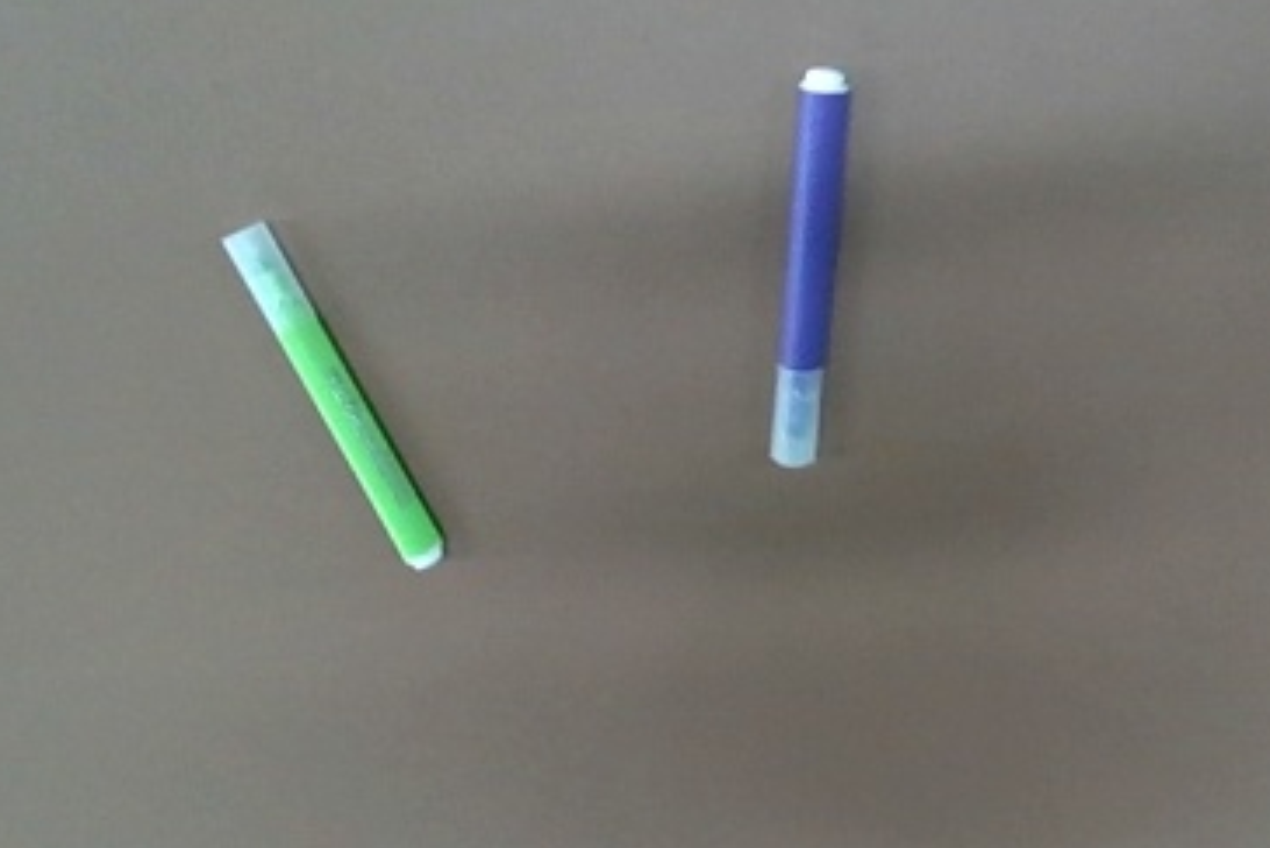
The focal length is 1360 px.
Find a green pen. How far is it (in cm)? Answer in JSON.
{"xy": [266, 273], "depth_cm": 45.4}
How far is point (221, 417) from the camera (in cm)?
48.1
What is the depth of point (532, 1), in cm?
41.9
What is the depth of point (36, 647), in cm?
52.4
